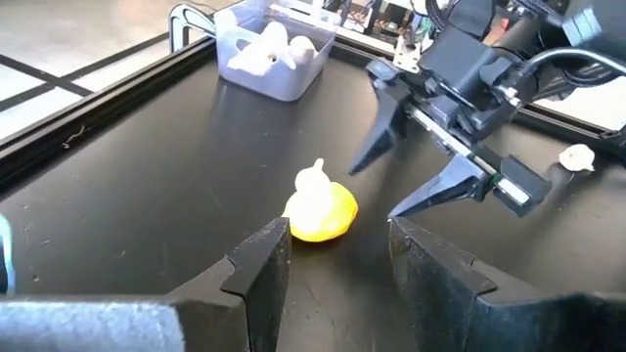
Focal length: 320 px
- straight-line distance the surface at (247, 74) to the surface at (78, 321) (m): 0.425
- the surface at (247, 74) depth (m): 0.424
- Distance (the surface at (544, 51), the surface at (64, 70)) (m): 2.288
